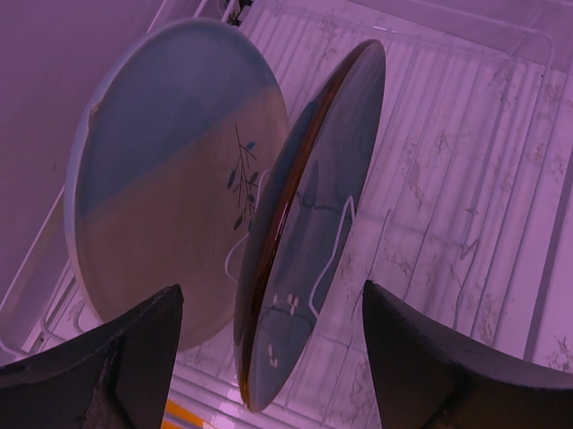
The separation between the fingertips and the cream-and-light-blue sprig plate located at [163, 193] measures 4.1 in.
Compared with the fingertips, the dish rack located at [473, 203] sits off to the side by 7.1 in right.
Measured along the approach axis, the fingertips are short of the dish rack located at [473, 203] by 6.9 in.
